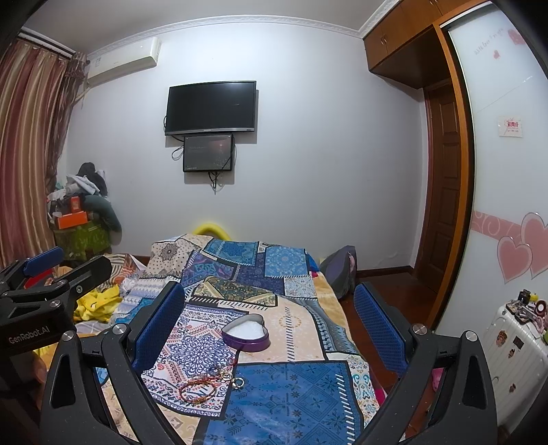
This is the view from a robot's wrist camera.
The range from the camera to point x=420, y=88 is 143 centimeters.
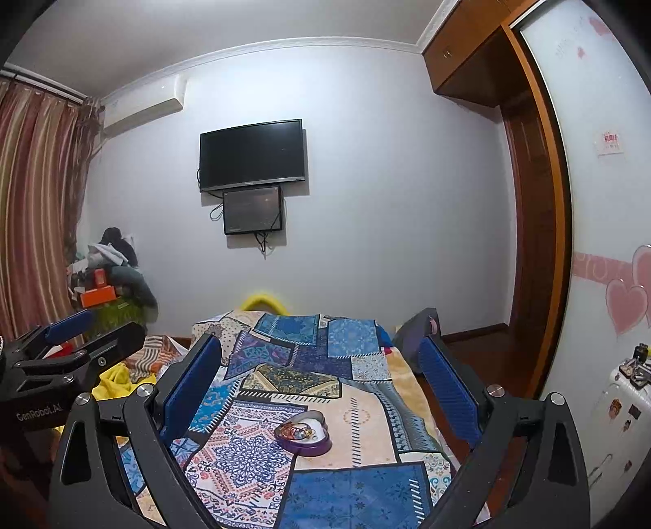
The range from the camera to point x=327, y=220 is 164 centimeters.
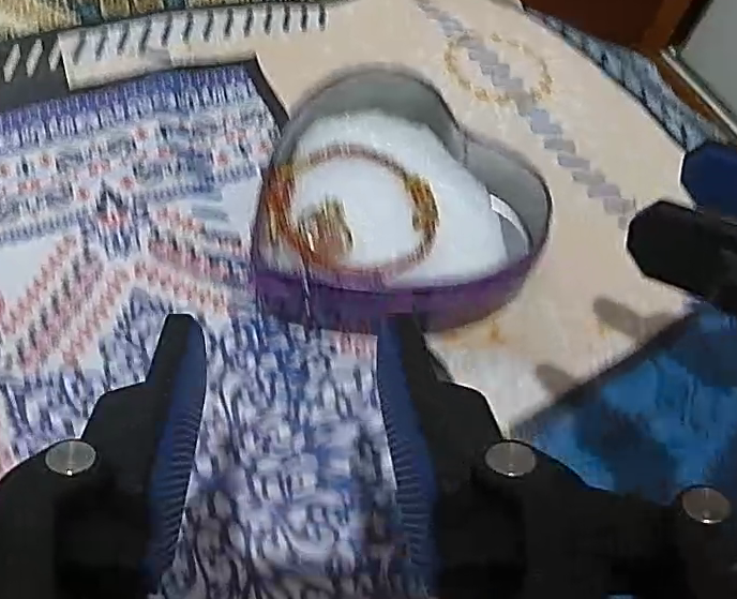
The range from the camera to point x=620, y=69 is 32 centimeters.
